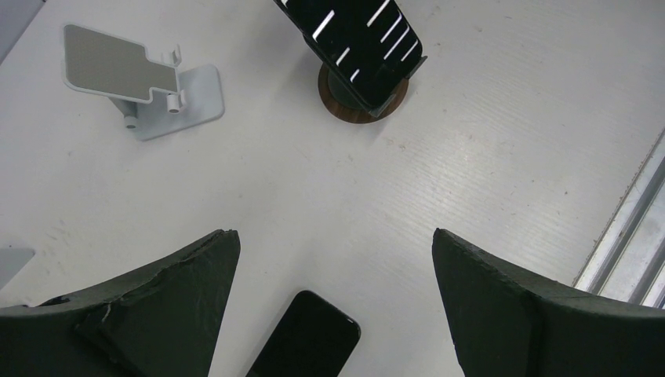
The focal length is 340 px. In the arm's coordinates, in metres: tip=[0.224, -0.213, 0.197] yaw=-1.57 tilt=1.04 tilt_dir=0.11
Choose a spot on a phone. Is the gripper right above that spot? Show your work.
Phone: at (308, 349)
Spot straight below the gripper: (371, 239)
Error right in the picture ≈ -0.058 m
Error up in the picture ≈ -0.100 m
Picture right, in the arm's axes = (cos(yaw), sin(yaw)) = (cos(-1.57), sin(-1.57)) = (0.001, -1.000)
Picture up, in the arm's axes = (-sin(yaw), cos(yaw)) = (1.000, 0.001)
Move = error right × picture right + error up × picture up = -0.058 × (0.001, -1.000) + (-0.100) × (1.000, 0.001) = (-0.100, 0.058) m
Target = tip + move = (0.224, -0.213) + (-0.100, 0.058) = (0.124, -0.155) m
Length of the move = √((-0.100)² + 0.058²) = 0.116 m
Lined up (within 0.02 m)? 0.116 ≥ 0.02, so no
